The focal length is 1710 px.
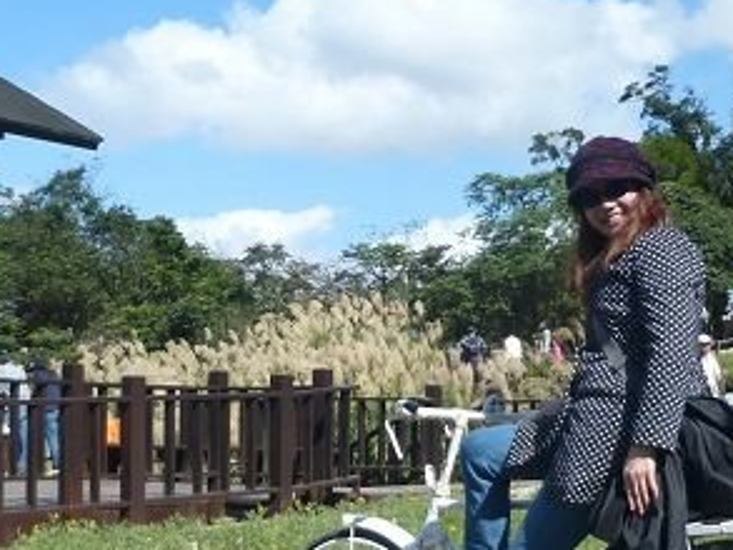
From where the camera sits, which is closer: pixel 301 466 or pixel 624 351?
pixel 624 351

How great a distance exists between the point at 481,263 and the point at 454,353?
21156 millimetres

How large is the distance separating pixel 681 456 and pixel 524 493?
0.73 meters

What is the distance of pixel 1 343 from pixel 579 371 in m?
32.6

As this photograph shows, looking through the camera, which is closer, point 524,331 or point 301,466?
point 301,466

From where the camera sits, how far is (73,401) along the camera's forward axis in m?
11.2

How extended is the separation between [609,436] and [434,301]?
3596 cm

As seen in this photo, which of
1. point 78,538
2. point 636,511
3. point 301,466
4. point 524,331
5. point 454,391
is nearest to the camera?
point 636,511

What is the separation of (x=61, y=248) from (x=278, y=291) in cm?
583

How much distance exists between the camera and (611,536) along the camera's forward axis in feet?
13.1

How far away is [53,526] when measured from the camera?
10.8 meters

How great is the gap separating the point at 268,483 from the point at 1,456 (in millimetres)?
2833

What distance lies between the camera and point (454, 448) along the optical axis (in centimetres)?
470

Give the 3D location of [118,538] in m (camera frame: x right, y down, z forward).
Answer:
(-1.35, 1.44, 9.39)

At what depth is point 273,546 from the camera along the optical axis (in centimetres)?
918

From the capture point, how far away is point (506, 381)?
64.4 feet

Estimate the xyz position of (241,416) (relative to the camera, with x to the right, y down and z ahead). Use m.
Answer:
(-0.94, 1.07, 12.95)

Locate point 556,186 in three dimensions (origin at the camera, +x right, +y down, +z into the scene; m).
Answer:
(4.61, -2.16, 41.22)

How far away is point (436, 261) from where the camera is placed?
138 ft

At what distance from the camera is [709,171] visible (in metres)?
60.9

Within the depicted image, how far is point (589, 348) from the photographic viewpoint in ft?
13.7

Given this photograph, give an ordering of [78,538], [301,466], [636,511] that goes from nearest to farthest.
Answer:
[636,511] → [78,538] → [301,466]

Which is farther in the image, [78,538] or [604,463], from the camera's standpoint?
[78,538]
